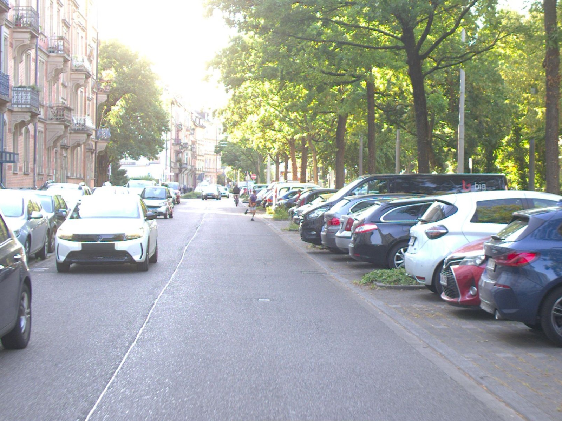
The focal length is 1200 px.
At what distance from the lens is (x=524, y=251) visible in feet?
39.3

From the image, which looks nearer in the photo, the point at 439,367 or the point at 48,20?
the point at 439,367

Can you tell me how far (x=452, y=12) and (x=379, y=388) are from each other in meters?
24.3

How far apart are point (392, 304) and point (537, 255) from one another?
5.21 m

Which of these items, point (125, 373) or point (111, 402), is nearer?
point (111, 402)

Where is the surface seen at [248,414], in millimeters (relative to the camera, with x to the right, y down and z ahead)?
(-219, 1368, 8123)

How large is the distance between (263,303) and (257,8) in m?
15.3

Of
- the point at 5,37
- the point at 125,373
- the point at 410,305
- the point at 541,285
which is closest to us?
the point at 125,373

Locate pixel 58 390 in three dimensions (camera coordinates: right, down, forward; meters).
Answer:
(-1.68, 1.35, 9.10)

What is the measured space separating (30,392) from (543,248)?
17.8 feet

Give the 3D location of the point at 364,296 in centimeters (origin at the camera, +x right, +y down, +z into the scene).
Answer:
(127, 131, 1838)

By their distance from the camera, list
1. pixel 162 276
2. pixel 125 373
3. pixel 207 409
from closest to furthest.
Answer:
1. pixel 207 409
2. pixel 125 373
3. pixel 162 276

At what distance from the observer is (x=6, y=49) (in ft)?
168

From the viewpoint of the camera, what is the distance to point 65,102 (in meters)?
68.3

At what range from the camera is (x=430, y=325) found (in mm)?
14213

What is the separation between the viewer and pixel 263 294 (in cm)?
1834

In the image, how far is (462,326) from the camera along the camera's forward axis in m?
14.2

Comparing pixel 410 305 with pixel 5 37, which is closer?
pixel 410 305

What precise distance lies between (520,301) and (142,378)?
416 cm

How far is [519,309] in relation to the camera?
1196 cm

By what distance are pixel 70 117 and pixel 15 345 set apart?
56541 mm

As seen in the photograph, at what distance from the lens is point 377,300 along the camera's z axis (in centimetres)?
1767

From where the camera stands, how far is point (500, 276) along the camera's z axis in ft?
40.5
